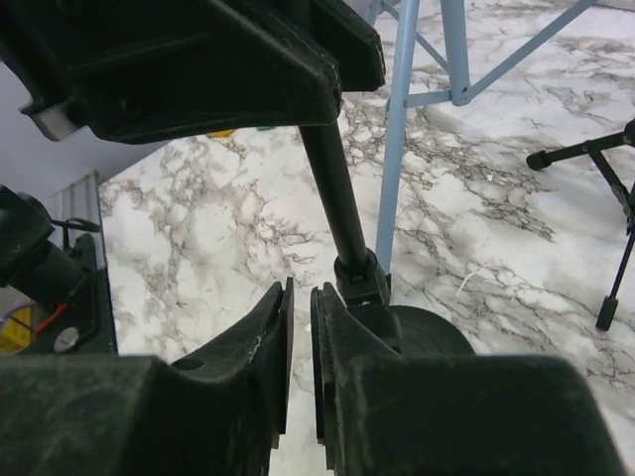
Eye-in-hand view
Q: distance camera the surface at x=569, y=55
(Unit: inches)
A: Close to 17.7 in.
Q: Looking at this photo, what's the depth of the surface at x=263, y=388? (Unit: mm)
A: 81 mm from the camera.
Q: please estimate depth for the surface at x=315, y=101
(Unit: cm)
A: 9.1 cm from the camera.
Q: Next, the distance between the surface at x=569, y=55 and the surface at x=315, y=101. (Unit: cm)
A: Straight line: 49.9 cm.
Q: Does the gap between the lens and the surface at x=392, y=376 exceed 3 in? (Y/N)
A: N
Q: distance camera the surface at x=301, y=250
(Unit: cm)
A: Around 39.4 cm.
